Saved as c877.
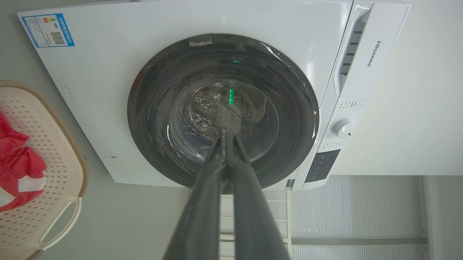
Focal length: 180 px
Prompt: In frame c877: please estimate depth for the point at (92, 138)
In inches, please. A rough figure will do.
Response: 23 inches

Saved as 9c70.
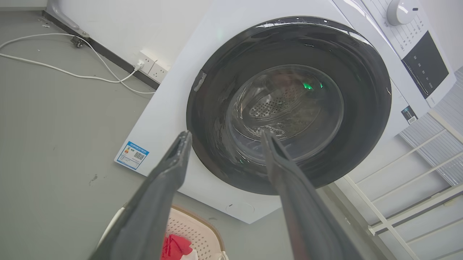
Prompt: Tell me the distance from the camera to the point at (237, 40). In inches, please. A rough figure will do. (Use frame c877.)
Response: 14 inches

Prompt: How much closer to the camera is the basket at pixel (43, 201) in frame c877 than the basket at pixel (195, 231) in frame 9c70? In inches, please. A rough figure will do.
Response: 5 inches

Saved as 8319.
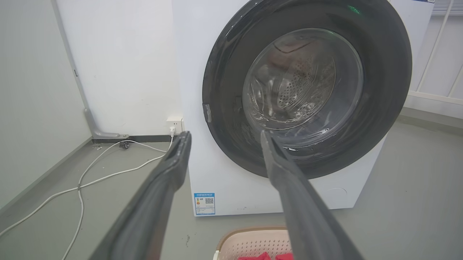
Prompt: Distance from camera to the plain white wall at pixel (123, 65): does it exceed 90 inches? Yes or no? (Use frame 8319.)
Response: no

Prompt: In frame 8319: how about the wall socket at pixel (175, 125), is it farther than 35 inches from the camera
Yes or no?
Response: yes

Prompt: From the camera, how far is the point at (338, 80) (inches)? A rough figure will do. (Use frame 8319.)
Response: 18 inches

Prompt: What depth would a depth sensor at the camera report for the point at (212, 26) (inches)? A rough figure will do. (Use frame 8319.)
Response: 15 inches

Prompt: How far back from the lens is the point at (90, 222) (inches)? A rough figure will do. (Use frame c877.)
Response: 24 inches

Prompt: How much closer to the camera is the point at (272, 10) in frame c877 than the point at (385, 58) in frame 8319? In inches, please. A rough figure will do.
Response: 2 inches

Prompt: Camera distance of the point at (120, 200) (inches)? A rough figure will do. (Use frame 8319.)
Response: 30 inches

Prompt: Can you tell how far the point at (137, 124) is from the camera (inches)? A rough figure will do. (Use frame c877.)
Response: 18 inches

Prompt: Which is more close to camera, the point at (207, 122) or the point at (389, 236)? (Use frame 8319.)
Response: the point at (207, 122)

